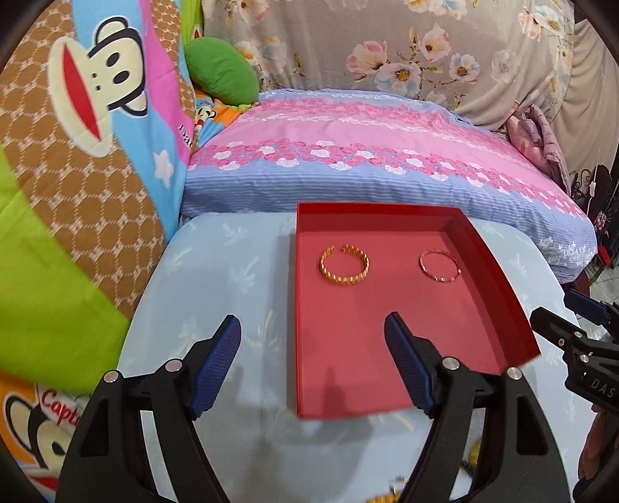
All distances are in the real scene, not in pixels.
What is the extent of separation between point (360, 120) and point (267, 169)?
0.414 metres

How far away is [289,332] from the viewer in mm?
224

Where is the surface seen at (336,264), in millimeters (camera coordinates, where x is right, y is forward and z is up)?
(32, 285, -16)

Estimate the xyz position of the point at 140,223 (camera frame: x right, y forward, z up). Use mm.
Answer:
(-212, 247, 35)

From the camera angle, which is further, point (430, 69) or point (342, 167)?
point (430, 69)

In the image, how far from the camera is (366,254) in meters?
0.297

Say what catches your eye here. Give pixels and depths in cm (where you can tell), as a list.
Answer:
- chunky gold open bangle (345,264)
- thin rose-gold bangle (440,266)
- green cushion (221,72): 56.3 cm
- colourful cartoon quilt (76,154)
- shallow red tray (502,295): 20.8 cm

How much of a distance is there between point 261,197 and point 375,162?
0.724 ft

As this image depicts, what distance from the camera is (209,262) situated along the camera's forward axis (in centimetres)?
28.8

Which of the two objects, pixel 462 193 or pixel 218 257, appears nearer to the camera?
pixel 218 257

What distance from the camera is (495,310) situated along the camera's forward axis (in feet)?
0.711

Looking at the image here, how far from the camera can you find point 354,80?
0.860 meters

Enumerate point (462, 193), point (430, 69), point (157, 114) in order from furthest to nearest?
point (430, 69) → point (462, 193) → point (157, 114)

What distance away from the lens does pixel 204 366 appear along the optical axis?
0.072 m

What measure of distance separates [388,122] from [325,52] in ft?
1.594

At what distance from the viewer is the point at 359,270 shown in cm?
27.9

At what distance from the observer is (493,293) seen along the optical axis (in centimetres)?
22.4

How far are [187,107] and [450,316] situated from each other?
60.2 cm
